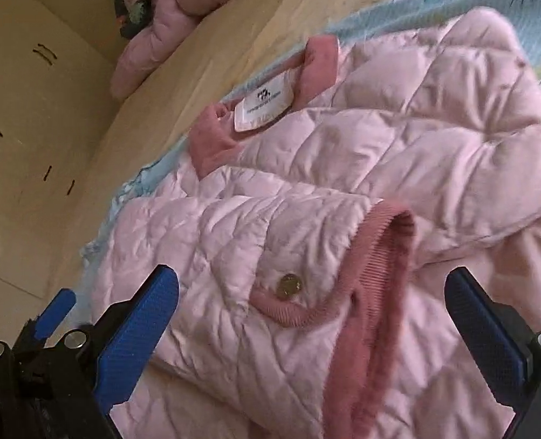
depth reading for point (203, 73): 75.1 centimeters
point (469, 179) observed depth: 15.7 centimeters
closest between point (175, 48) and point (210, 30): point (210, 30)
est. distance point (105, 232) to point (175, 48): 94.3 centimeters
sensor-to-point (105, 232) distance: 65.0 centimeters
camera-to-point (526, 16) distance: 20.4 centimeters
